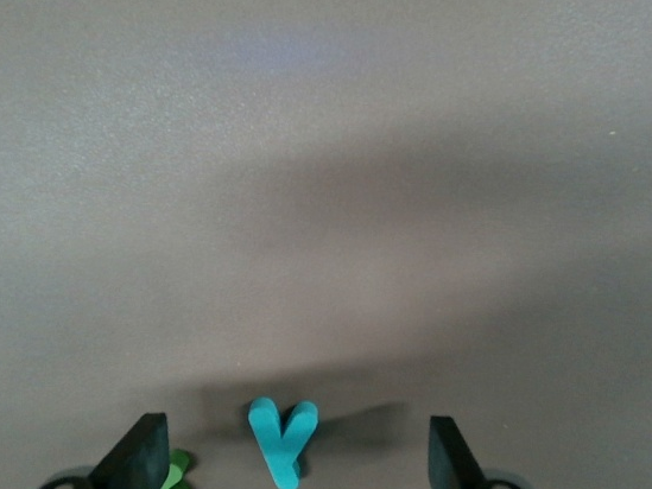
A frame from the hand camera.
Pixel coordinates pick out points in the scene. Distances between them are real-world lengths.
Operator: From the point at column 571, row 95, how far is the point at column 112, row 417? No need to be exact.
Robot: 19 cm
Operator: Range to the point at column 112, row 417? No need to be exact.
Robot: 17 cm
Operator: Estimate, in the real 3D scene, the distance from the point at column 358, row 302 to the point at column 412, row 31. No need to be exact.
Robot: 9 cm
